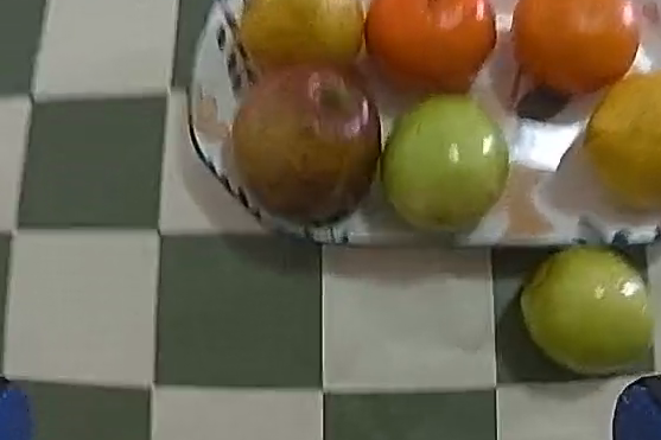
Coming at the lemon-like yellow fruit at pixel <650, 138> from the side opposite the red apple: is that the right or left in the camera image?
Right
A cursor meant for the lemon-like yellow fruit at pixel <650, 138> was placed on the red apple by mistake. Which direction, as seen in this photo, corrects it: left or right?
Right
